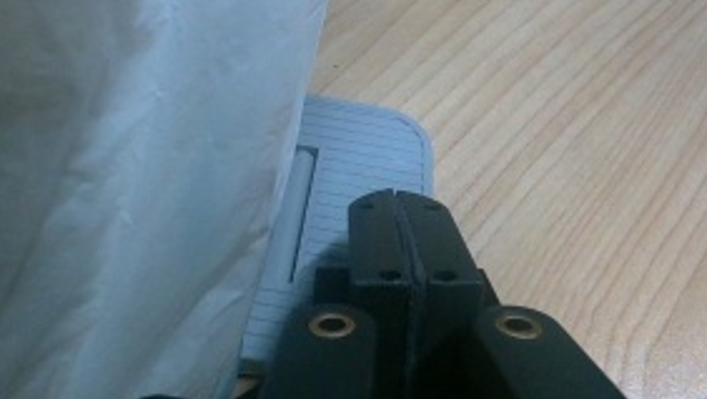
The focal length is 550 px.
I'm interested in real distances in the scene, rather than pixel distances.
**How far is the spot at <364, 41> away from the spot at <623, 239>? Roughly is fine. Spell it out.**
ten centimetres

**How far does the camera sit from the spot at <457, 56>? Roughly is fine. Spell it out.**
eighteen centimetres

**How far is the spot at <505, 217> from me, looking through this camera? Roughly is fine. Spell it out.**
fourteen centimetres

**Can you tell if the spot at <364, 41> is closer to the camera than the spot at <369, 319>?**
nope

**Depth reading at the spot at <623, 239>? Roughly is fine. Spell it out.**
thirteen centimetres

